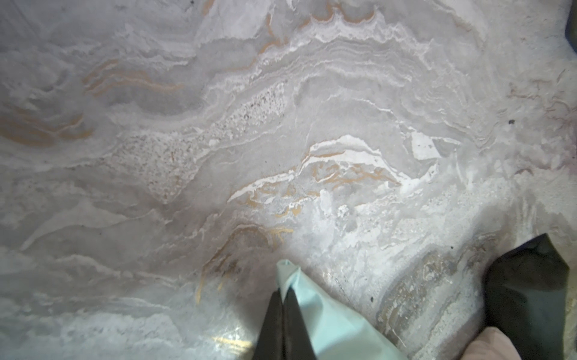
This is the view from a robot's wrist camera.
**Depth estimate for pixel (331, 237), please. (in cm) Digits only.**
13.8

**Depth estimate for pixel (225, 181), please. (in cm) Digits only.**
11.0

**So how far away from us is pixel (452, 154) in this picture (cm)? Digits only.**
17.5

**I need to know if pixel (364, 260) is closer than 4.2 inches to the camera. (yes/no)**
no

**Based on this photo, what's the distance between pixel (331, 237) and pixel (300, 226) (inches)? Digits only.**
1.0

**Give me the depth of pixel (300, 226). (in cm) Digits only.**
12.9

